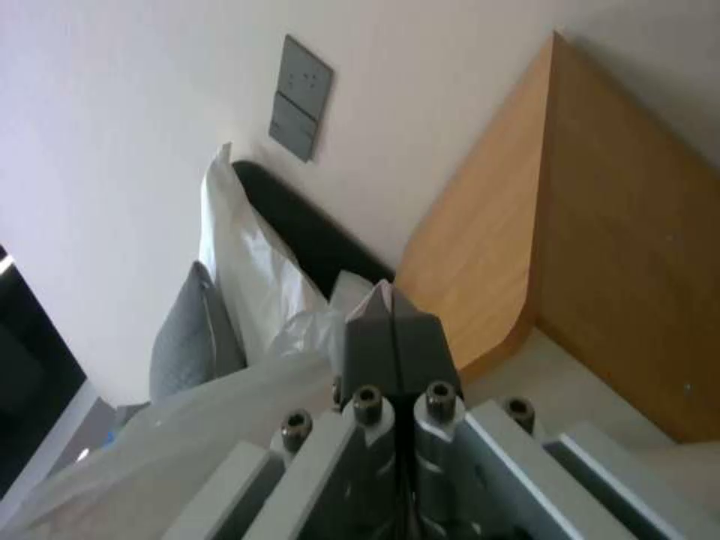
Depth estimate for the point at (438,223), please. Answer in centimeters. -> about 59.2 cm
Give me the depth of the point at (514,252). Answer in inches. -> about 12.0 in
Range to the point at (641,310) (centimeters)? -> about 30.8 cm
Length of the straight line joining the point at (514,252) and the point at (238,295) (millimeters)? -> about 593 mm
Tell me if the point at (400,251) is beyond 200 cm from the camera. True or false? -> false
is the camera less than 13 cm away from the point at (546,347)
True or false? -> false
